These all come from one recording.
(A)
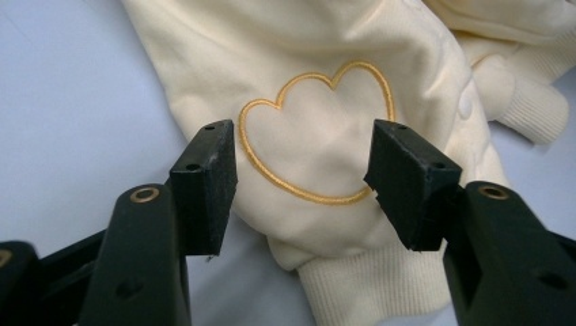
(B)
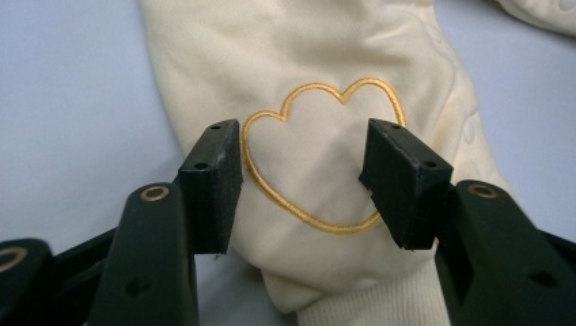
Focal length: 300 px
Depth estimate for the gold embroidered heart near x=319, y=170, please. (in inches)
4.1

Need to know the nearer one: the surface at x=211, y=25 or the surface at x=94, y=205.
surface at x=94, y=205

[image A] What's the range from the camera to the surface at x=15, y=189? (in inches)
4.1

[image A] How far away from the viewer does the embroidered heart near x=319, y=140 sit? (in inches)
4.2

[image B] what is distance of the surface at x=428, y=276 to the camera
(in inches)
3.9

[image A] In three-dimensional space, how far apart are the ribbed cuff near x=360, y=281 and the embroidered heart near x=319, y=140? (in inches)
2.1

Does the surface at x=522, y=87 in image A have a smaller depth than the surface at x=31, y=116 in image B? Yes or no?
no

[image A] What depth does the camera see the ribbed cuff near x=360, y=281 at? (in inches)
4.1

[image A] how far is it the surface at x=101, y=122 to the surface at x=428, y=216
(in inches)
4.9

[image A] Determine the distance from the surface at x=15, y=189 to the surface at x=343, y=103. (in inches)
4.9

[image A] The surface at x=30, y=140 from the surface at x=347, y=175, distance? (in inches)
4.7

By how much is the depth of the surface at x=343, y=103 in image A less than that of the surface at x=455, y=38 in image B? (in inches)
1.7

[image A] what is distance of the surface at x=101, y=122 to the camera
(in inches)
4.7

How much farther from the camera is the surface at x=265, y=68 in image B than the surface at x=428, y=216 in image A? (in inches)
1.8

